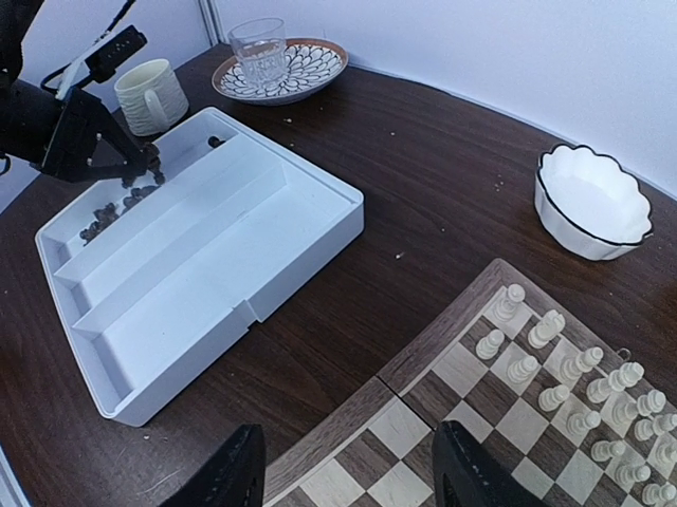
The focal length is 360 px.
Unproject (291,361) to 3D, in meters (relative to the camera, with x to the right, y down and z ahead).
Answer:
(-0.040, 0.086, 0.268)

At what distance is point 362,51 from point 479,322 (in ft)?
1.582

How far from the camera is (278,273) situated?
0.876 ft

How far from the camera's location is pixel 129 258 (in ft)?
1.089

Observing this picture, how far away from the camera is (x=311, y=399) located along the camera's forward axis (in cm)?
24.9

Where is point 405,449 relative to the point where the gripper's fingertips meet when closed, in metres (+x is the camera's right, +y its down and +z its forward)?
(0.038, 0.072, 0.110)

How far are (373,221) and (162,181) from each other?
0.784 feet

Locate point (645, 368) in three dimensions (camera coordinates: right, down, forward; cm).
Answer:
(27.1, 10.6, 23.0)

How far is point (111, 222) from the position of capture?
1.153ft

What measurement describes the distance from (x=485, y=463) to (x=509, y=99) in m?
0.506

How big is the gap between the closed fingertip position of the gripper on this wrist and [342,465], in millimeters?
134

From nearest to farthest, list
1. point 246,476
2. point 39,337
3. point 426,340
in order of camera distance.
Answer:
point 246,476 < point 426,340 < point 39,337

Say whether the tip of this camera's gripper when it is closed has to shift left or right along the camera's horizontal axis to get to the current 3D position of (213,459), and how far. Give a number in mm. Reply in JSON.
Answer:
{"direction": "left", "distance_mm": 32}

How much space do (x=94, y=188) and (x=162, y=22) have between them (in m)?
0.465

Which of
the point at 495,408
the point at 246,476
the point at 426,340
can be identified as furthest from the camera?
the point at 426,340

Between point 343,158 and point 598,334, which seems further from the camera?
point 343,158

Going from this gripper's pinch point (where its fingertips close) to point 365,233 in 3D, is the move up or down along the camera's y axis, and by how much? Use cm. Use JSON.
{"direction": "up", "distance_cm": 7.0}

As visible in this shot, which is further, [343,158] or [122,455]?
[343,158]

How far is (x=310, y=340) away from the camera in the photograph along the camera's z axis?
0.277 m

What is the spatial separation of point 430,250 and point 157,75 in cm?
42.3

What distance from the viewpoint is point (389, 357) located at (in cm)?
26.5

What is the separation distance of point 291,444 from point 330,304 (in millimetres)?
117

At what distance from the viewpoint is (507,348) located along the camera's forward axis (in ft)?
0.773

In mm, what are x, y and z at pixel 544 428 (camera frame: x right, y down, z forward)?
(137, 121, 198)

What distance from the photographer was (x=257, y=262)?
0.319 m

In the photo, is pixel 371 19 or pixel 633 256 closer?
pixel 633 256

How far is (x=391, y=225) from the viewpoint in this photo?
338 mm
